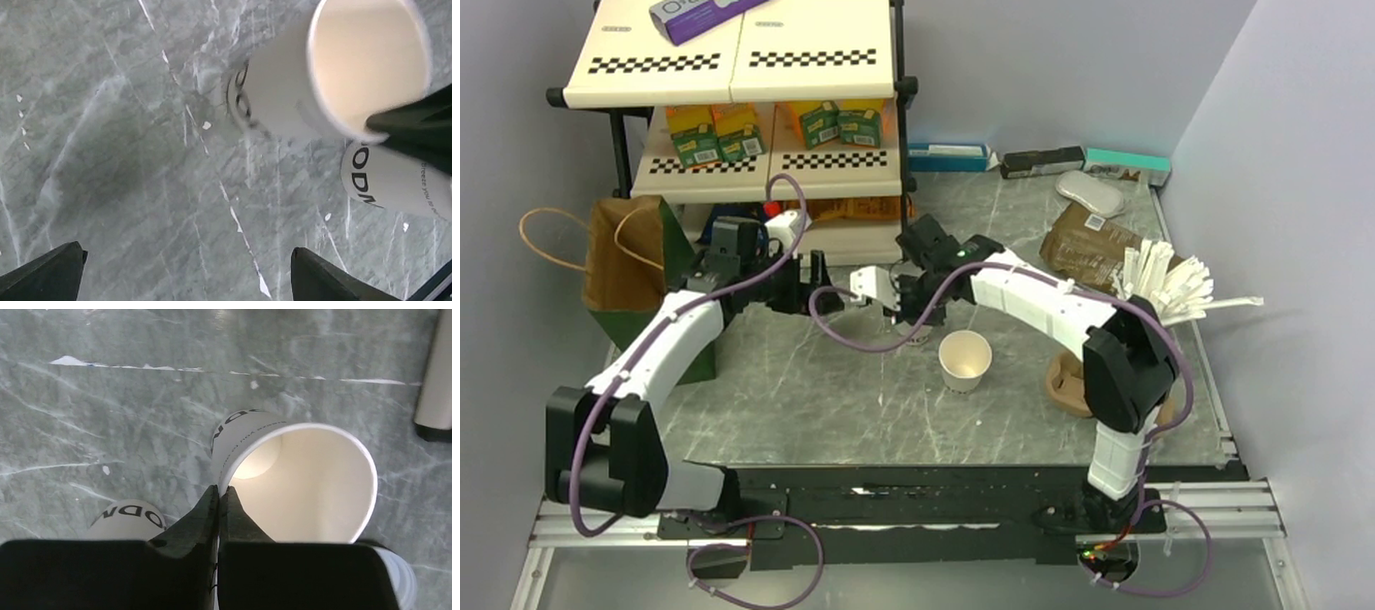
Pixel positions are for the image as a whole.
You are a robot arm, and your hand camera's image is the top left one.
Input: How far left/right must the TCP travel to sit in line with the white paper cup at (326, 60)? Report lengths in mm. No need to be exact. Spell it out.
Output: Right by eighty-eight millimetres.
Input: How far does the hand need to go straight ahead to be even with the white paper cup at (326, 60)? Report lengths in mm. No need to be exact. Spell it out.
Output: One hundred sixty-seven millimetres.
